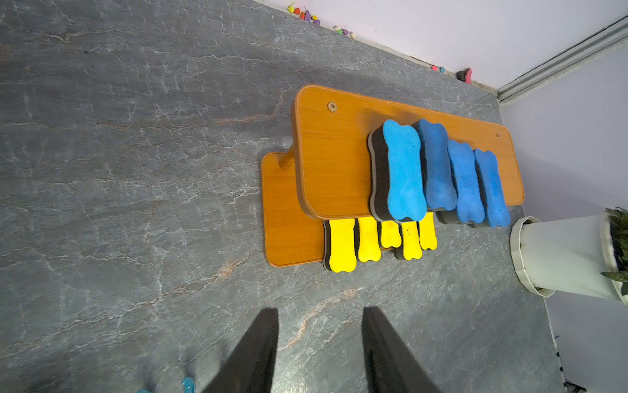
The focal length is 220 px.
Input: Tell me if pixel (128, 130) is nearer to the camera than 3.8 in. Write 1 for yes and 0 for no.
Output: 0
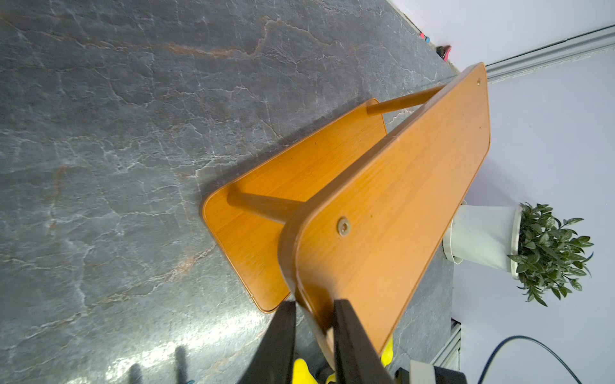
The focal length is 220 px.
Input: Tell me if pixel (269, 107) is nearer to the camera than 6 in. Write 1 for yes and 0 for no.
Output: 0
